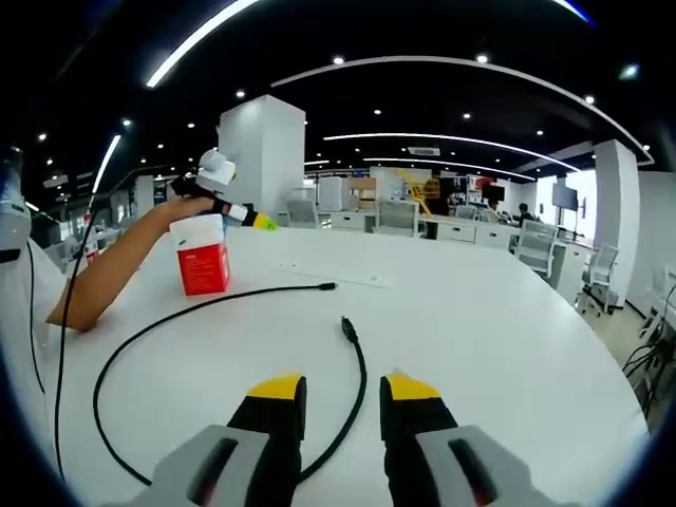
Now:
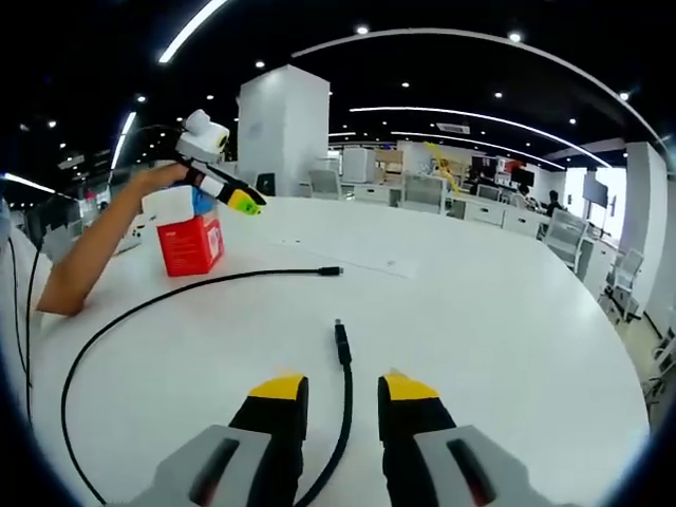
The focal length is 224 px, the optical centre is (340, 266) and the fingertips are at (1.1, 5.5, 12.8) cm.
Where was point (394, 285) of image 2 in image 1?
[381, 297]
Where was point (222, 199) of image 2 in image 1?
[246, 223]
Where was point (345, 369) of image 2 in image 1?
[360, 357]
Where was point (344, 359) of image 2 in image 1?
[358, 348]
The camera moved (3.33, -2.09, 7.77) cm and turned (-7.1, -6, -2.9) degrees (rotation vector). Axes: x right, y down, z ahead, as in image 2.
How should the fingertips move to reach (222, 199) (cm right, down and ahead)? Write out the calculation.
Match in image 1: (246, 223)
Lens distortion: too large to triangulate
Estimated depth ≈ 26.7 cm
Right of the camera ≈ -16.3 cm
Down from the camera ≈ -9.3 cm
Offset = (right, down, depth) - fingertips = (-16.3, -9.3, 26.7) - (1.1, 5.5, 12.8) = (-17.4, -14.8, 13.9) cm
Between the fingers? no
